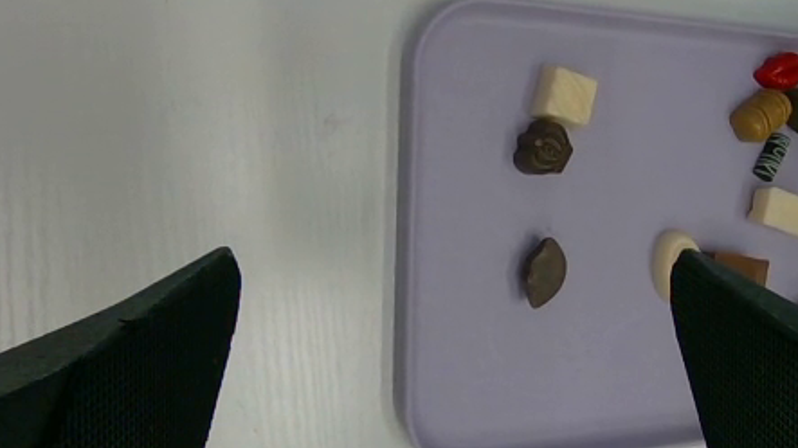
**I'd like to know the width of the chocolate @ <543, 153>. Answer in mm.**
25 mm.

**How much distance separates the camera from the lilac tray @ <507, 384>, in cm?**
33.8 cm.

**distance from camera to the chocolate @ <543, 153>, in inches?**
12.7 in.

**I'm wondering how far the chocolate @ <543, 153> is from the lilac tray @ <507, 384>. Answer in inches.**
4.4 in.

